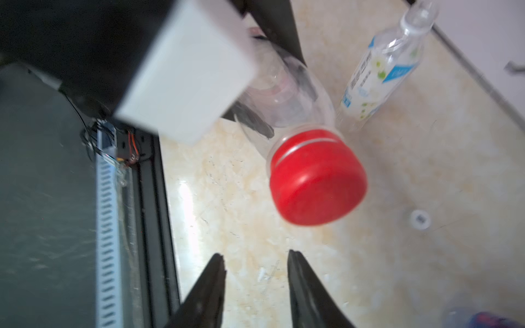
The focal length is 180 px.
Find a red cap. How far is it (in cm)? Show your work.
Position in the image: (318, 176)
Opposite edges: (272, 194), (358, 160)
Size in pixels = sqrt((358 - 272)^2 + (194 - 160)^2) = 92 px
Actual size ≈ 3.0 cm
Distance = focal length * actual size / size in pixels = 180 * 3.0 / 92 = 5.9 cm
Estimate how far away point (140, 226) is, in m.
0.338
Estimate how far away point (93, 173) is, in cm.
37.7
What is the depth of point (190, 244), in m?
0.323
